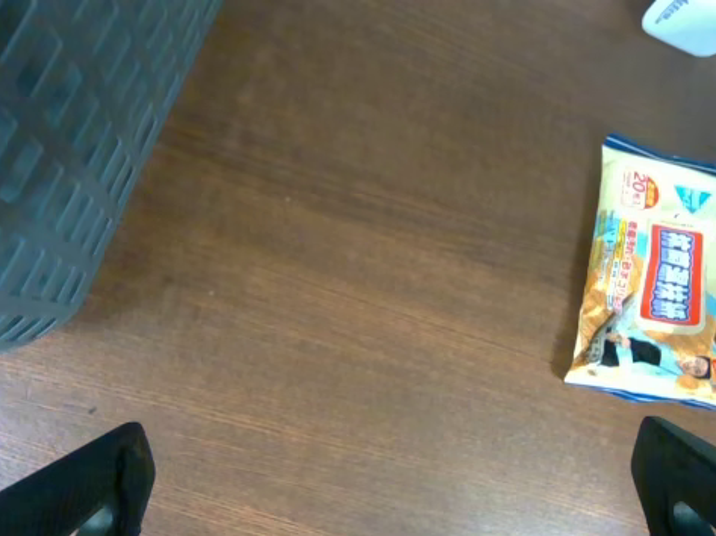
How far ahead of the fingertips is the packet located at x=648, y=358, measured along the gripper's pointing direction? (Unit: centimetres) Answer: 24.3
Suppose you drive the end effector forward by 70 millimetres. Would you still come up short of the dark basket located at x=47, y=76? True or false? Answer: True.
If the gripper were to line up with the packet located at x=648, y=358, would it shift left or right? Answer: right
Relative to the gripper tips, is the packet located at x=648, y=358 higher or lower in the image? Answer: Higher.
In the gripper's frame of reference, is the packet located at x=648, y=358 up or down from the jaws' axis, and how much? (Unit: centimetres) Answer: 15.5 down
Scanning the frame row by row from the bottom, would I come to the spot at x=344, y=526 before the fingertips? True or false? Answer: True.
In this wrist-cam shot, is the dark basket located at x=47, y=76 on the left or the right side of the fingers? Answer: left
